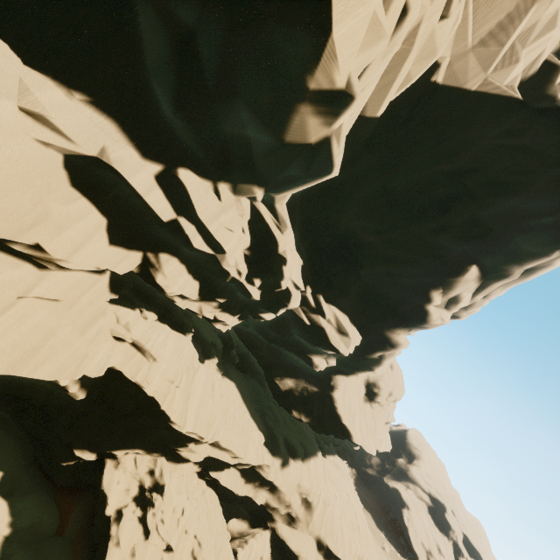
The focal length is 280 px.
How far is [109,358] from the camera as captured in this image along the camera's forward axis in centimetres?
1098

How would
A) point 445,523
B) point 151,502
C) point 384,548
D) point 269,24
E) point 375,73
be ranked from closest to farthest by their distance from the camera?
point 269,24 < point 375,73 < point 151,502 < point 384,548 < point 445,523

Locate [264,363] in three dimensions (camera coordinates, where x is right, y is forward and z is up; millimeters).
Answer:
(-1524, 27859, -8314)

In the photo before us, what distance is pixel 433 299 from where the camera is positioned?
22.1 metres

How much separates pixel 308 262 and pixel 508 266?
52.0ft

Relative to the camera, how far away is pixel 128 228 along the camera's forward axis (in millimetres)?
9742

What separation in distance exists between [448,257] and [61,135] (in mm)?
22382

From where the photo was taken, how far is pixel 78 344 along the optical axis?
8.24 m

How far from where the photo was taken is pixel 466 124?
50.5 feet

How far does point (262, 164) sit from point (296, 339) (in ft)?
55.2

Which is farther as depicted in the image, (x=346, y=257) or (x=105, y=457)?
(x=346, y=257)

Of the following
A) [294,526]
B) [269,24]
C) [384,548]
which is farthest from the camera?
[384,548]

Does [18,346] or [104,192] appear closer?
[18,346]

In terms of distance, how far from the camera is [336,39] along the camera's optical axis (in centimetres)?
471

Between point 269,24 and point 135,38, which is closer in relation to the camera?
point 269,24

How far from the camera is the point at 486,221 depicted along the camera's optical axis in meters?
18.9

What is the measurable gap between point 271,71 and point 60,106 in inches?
170

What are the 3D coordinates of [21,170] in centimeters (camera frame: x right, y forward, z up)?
(-524, 568, 223)

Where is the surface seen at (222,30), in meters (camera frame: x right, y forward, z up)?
(-1.02, 4.98, 4.45)

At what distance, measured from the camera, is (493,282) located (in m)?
23.1

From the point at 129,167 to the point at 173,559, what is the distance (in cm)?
1686

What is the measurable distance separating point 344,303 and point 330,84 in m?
18.7

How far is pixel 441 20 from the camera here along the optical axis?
31.1 feet
